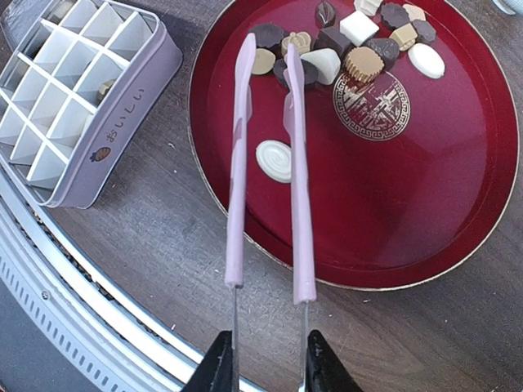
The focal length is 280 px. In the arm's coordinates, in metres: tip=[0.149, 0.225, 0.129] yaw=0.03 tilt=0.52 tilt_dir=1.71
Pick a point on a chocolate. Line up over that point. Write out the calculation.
Chocolate: at (386, 46)
Going straight down, the gripper lands at: (279, 278)
Offset right in the picture ≈ 0.098 m
Offset up in the picture ≈ 0.189 m
Picture right, in the arm's axes = (cos(yaw), sin(yaw)) = (cos(0.03), sin(0.03)) = (1.000, 0.030)
Picture up, in the arm's axes = (-sin(yaw), cos(yaw)) = (-0.030, 1.000)
Move = offset right * picture right + offset up * picture up = 0.098 * (1.000, 0.030) + 0.189 * (-0.030, 1.000) = (0.092, 0.192) m
Target = tip + move = (0.149, 0.225) + (0.092, 0.192) = (0.241, 0.417) m
Distance to move = sqrt(0.092^2 + 0.192^2) = 0.213 m
Lined up before moving (within 0.02 m)? 0.213 >= 0.02, so no
